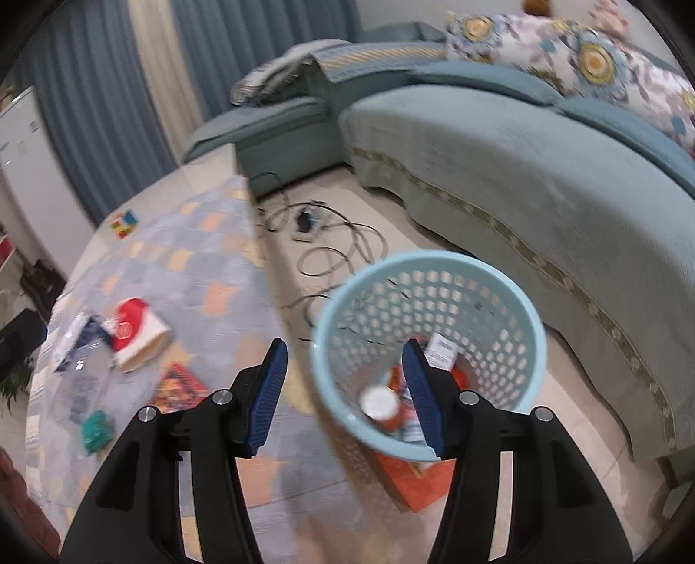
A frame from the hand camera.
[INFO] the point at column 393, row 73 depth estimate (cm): 88.1
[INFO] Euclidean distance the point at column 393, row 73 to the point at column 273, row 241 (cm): 89.8
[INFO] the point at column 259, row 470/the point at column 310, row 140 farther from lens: point at column 310, row 140
